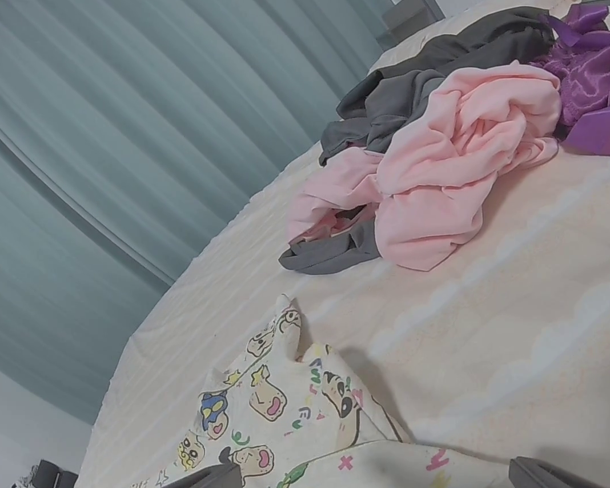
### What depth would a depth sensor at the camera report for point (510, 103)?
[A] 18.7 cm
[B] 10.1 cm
A

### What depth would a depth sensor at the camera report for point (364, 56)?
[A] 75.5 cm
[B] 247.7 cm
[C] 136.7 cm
C

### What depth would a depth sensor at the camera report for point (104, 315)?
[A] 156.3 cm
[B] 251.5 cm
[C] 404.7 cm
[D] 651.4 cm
A

